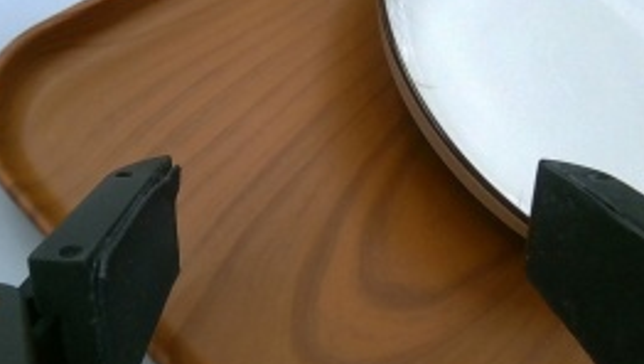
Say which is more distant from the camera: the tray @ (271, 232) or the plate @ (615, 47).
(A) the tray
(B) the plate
(B)
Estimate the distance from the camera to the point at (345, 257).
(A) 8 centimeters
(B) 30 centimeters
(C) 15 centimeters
(C)
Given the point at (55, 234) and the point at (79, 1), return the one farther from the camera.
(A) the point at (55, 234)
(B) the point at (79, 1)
(B)
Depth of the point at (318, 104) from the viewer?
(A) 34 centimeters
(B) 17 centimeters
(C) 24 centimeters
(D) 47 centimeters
(B)
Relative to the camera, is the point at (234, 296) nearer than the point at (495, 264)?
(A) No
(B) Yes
(B)
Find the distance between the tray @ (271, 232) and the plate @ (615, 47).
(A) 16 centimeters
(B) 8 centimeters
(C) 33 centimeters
(A)
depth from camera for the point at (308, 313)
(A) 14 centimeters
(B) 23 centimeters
(A)
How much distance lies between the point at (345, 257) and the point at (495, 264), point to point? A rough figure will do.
5 centimeters.
